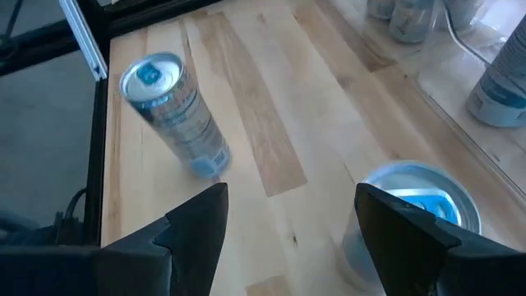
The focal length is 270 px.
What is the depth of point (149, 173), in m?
0.321
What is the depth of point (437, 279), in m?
0.062
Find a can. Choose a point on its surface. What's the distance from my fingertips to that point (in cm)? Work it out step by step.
Where the fingertips would meet: pixel (292, 196), depth ≈ 10.9 cm
Can: pixel (159, 90), depth ≈ 19.5 cm
Forward = object depth − fingertip depth = 19.5 − 10.9 = 8.6 cm
Right of the fingertips ≈ -8.8 cm
Down from the fingertips ≈ -6.3 cm
Total distance = √(forward² + right² + down²) = √(8.6² + (-8.8)² + (-6.3)²) = 13.8 cm
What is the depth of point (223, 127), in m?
0.338
